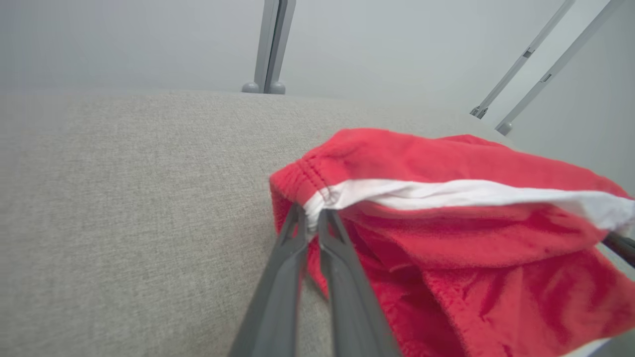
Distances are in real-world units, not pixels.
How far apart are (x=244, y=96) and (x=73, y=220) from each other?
0.694 ft

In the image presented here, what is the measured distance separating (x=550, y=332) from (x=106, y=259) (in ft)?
0.815

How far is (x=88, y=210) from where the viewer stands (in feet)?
0.429

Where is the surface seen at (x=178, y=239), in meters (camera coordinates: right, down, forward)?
(-0.079, 0.028, 0.136)

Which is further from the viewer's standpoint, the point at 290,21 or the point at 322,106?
the point at 290,21

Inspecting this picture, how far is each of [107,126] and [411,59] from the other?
79.2cm

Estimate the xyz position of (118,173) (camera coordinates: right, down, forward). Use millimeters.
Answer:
(-129, -10, 153)

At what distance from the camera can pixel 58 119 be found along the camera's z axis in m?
0.172

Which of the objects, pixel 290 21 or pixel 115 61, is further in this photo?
pixel 290 21

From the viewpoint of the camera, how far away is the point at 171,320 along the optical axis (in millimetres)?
110

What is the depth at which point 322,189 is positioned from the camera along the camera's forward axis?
0.322 ft

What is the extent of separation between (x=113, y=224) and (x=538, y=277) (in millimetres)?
252

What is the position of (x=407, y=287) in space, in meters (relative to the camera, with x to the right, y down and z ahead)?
(0.050, 0.056, 0.138)

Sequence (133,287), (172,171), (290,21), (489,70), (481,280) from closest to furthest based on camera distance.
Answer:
(133,287), (481,280), (172,171), (290,21), (489,70)

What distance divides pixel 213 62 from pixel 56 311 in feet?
1.712

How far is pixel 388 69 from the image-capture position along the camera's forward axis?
2.388 ft

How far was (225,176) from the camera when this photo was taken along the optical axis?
0.178m

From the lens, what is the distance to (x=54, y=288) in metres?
0.103

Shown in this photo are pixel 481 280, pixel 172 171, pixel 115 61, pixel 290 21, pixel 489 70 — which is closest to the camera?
pixel 481 280

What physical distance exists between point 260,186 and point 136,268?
0.291 feet

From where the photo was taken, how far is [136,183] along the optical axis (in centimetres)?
15.2

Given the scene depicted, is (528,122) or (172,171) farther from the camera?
(528,122)

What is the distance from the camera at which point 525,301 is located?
0.143m
